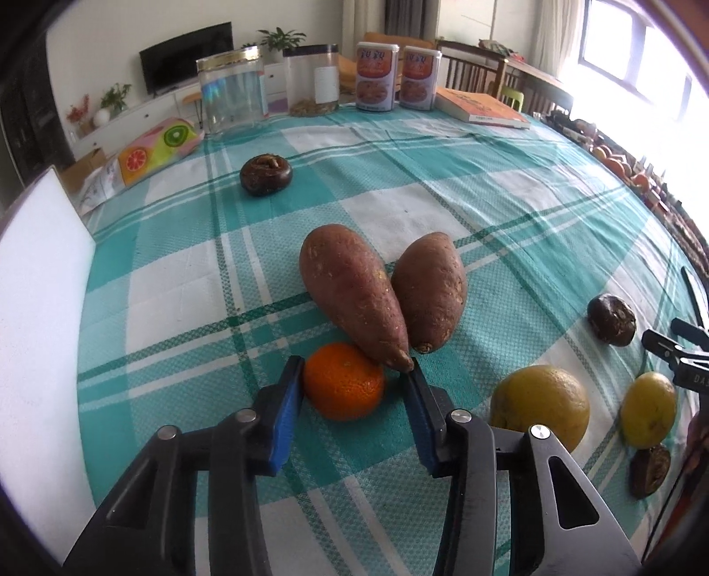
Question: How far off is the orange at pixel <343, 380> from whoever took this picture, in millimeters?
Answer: 101 mm

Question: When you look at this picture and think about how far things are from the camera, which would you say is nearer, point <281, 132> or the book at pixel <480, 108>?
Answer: Point <281, 132>

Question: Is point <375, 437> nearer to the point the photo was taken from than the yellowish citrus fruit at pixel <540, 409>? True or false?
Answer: False

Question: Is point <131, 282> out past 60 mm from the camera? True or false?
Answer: True

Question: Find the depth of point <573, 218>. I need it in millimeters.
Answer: 226 mm

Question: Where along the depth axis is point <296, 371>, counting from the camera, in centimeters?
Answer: 10.7 cm

